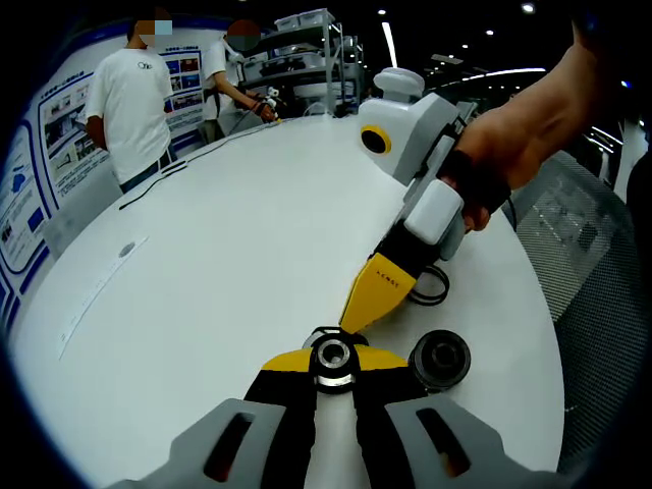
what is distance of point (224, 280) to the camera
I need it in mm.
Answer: 199
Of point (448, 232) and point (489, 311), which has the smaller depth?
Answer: point (448, 232)
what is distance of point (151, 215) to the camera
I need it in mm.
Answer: 344
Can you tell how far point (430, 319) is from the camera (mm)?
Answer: 154
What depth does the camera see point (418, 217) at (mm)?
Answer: 100
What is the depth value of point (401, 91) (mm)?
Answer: 119
